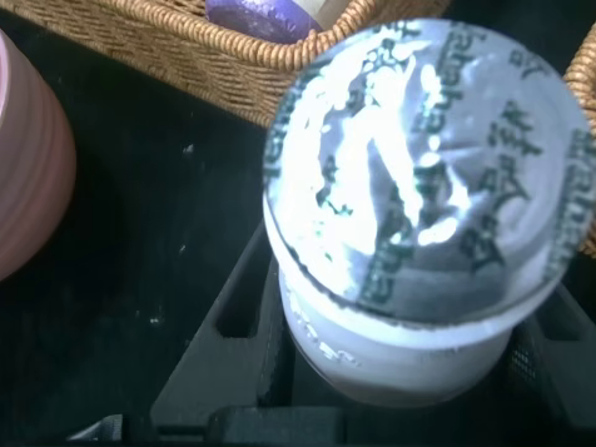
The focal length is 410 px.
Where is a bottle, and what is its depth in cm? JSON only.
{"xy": [432, 175], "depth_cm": 5.2}
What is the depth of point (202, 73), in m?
0.184
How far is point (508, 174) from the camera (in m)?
0.053
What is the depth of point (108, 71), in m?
0.247
